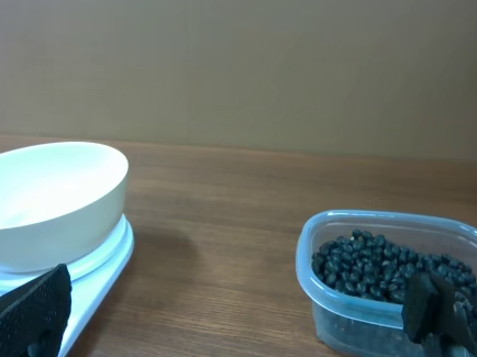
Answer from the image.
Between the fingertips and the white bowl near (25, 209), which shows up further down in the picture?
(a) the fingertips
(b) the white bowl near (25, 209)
a
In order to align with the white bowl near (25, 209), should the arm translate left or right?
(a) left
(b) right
a
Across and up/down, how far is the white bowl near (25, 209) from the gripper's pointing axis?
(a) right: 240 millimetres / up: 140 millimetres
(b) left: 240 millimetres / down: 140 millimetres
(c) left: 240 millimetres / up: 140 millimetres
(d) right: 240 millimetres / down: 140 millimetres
b
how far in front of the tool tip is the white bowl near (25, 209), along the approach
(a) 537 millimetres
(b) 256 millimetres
b
